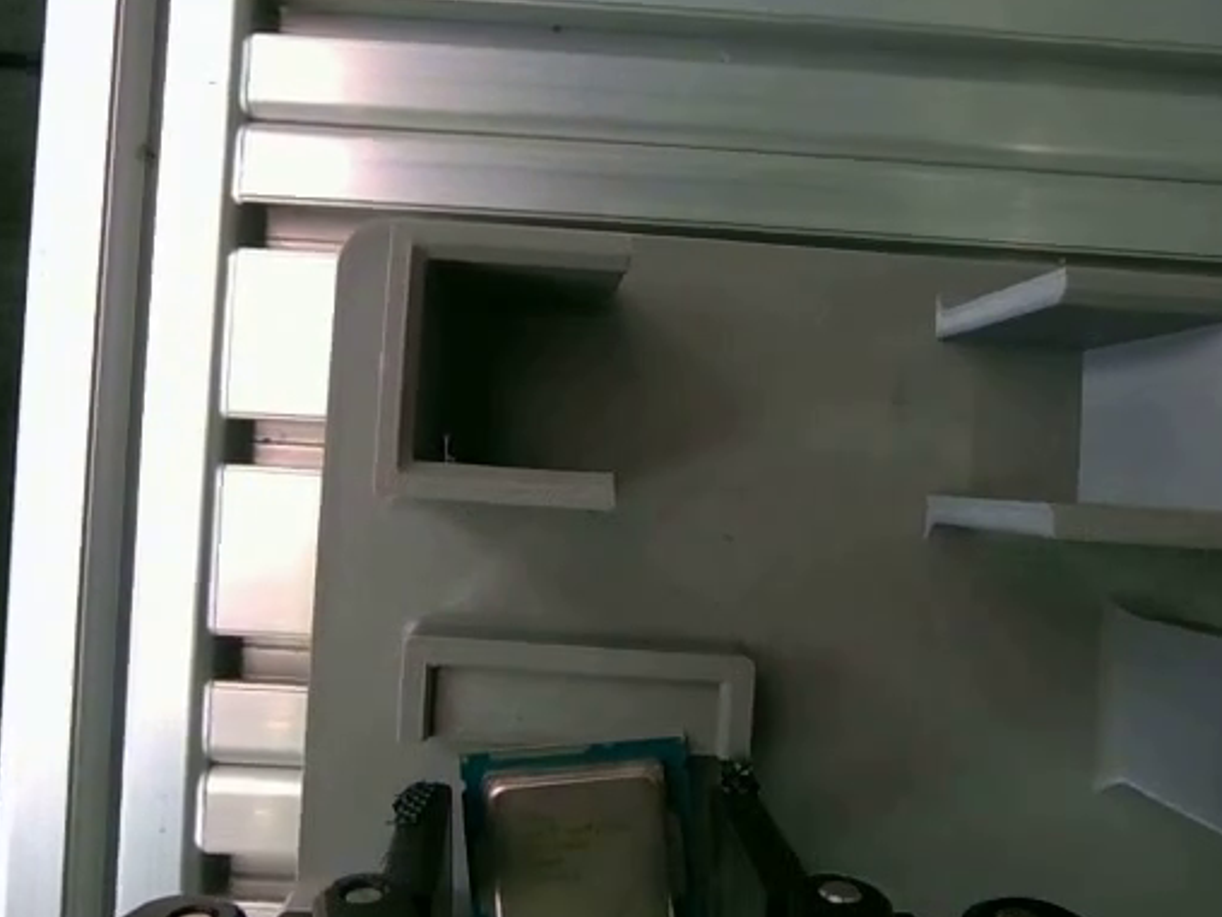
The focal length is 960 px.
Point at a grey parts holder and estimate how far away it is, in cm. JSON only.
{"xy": [1148, 374], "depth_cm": 15.4}
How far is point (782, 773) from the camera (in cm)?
17.0
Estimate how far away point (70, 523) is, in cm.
17.5
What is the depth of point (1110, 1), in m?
0.179
